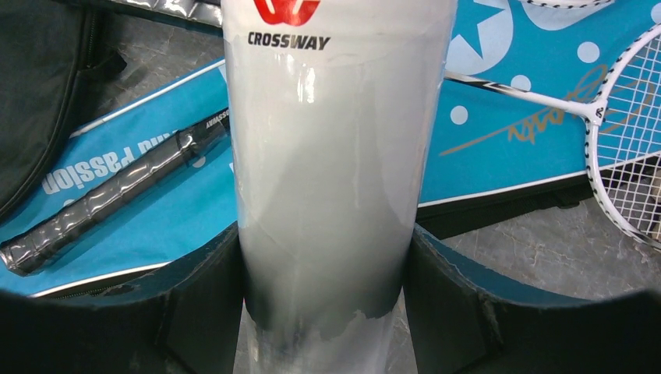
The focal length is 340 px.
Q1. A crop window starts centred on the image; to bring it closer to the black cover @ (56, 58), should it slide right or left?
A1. left

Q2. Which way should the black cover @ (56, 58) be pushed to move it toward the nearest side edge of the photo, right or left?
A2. left

